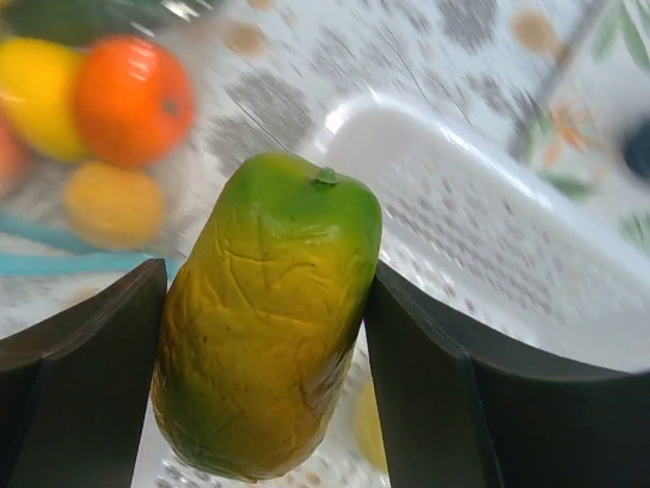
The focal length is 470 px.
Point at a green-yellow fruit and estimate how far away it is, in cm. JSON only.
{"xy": [268, 312], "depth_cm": 11.5}
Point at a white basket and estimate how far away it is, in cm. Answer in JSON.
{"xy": [447, 205], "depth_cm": 29.5}
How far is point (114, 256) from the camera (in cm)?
32.7
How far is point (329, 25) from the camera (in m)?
0.378
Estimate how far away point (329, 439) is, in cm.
31.9
